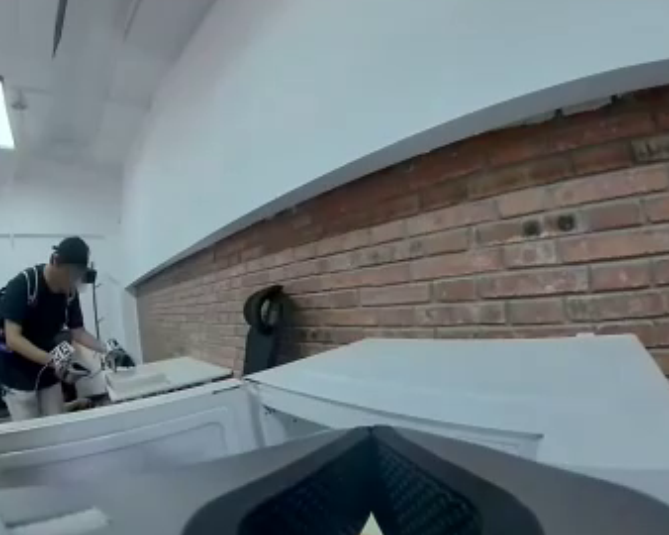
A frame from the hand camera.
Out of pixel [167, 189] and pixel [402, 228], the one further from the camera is pixel [167, 189].
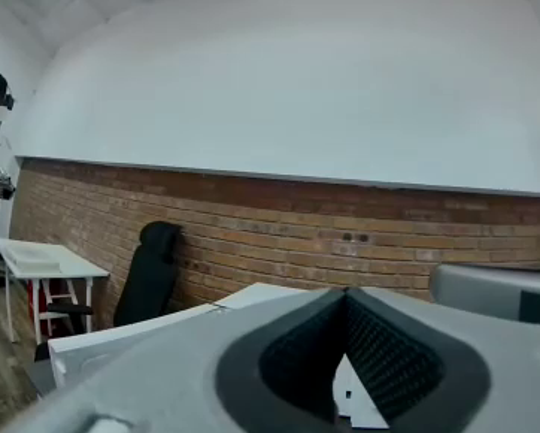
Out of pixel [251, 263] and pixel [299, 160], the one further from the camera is pixel [251, 263].
